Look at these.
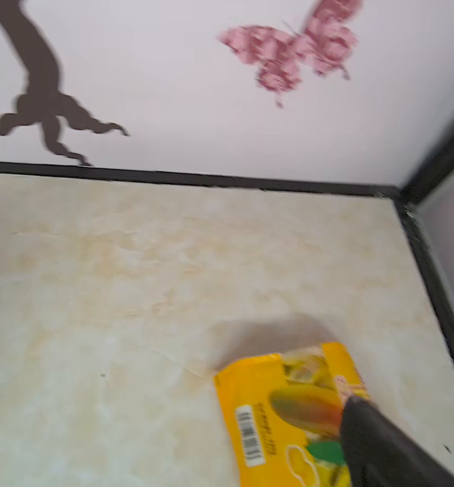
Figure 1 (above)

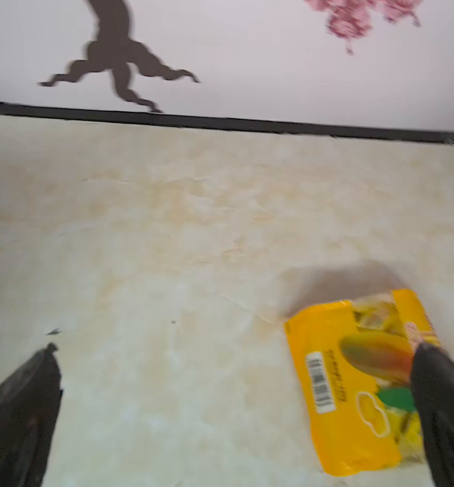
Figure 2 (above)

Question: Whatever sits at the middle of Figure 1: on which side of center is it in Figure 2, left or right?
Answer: Right

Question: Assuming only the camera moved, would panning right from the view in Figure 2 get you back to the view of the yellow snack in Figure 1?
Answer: Yes

